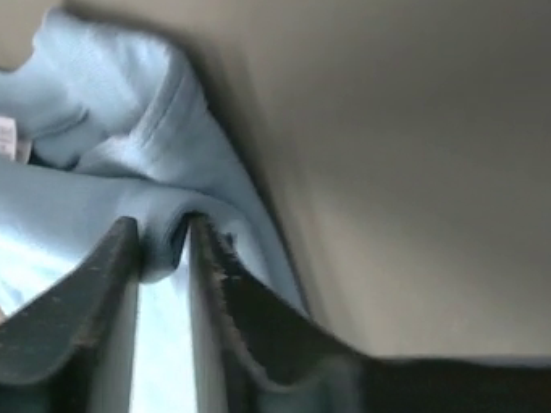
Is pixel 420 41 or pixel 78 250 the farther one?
pixel 78 250

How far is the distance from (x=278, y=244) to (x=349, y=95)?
0.056 m

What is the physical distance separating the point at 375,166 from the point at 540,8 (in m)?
0.047

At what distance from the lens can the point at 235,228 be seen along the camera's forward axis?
0.155 metres

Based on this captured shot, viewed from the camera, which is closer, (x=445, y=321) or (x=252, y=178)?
(x=445, y=321)

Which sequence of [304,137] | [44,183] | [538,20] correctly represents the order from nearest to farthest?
1. [538,20]
2. [304,137]
3. [44,183]

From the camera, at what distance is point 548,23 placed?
8.9 centimetres

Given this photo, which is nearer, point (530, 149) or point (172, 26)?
point (530, 149)

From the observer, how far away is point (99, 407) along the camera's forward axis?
0.065 meters

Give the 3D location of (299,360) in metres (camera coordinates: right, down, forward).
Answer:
(0.002, 0.017, 0.073)

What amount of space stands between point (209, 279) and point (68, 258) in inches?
3.41

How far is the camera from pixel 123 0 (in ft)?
0.510

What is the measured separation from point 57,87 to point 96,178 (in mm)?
46

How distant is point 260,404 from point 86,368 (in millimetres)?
26

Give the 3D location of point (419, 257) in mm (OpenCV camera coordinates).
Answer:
(28, 10, 134)

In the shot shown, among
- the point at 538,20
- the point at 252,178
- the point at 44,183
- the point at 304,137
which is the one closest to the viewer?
the point at 538,20

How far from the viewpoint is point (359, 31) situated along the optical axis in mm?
111

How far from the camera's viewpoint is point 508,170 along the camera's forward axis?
0.352 ft

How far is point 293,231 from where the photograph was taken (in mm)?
161

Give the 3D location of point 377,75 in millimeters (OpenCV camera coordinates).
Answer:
(18, -23, 114)

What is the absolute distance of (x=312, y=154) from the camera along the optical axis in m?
0.139

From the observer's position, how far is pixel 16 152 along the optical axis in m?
0.240
